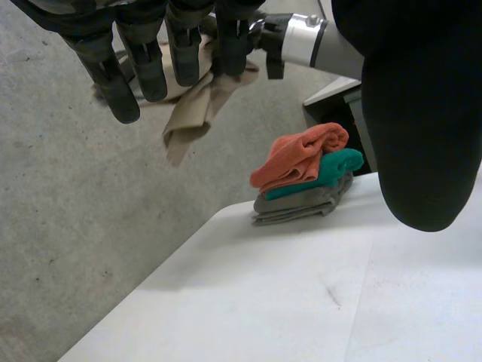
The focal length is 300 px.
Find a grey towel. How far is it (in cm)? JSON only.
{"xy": [321, 203], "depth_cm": 60.9}
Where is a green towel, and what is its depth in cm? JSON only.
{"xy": [347, 160], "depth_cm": 61.4}
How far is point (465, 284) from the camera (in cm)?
32.5
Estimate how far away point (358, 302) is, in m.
0.37
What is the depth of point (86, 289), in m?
0.63
